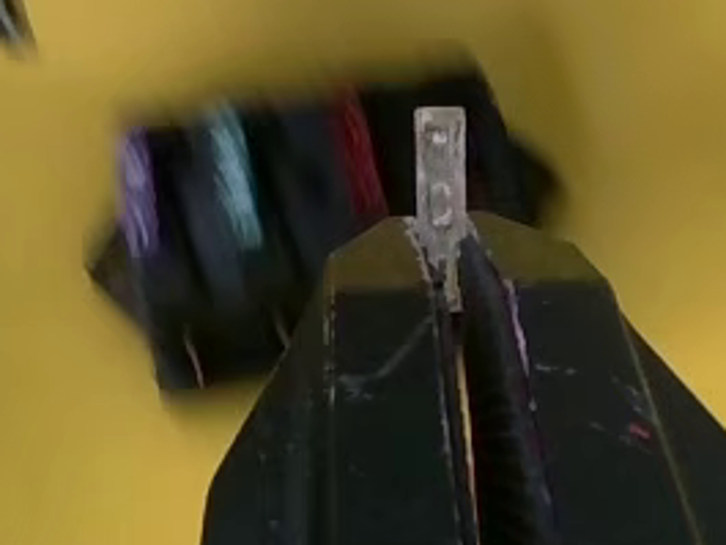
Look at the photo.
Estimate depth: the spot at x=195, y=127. 171 millimeters
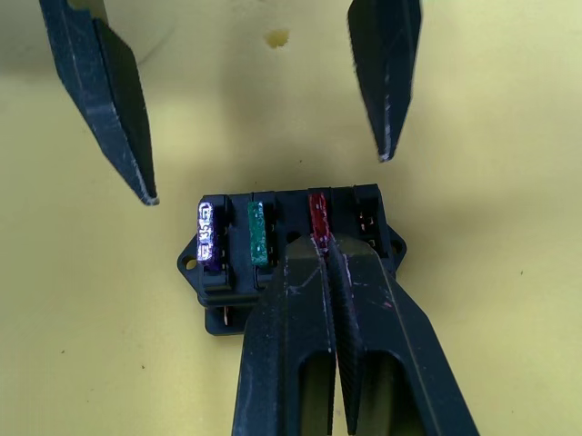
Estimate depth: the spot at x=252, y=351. 61 millimeters
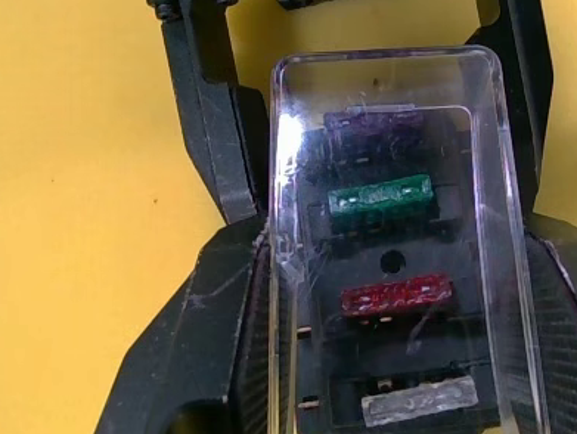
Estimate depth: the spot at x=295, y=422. 93 millimeters
